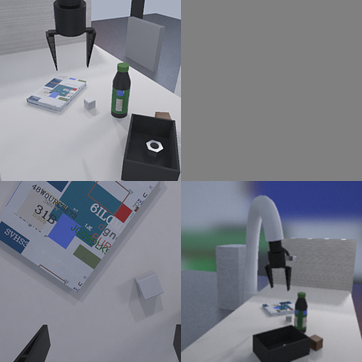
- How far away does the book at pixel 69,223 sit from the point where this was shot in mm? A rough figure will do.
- 226 millimetres.
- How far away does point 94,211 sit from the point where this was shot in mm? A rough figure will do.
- 220 millimetres.
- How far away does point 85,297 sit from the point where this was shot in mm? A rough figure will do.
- 257 millimetres.
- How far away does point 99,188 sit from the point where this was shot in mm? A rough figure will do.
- 215 millimetres.
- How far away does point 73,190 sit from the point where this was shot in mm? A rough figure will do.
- 218 millimetres.
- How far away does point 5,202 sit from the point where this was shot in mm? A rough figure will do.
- 243 millimetres.
